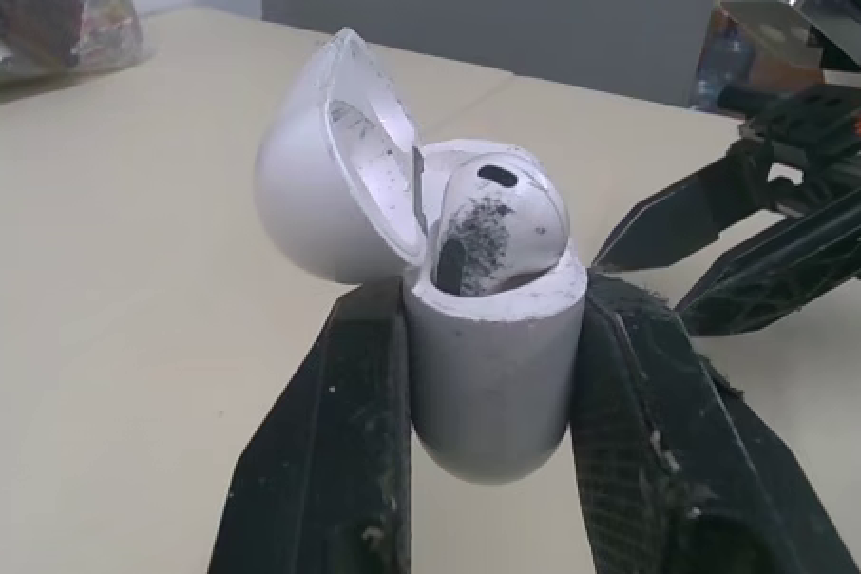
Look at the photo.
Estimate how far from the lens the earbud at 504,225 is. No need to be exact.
8 cm or so.
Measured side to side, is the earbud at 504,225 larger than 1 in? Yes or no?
No
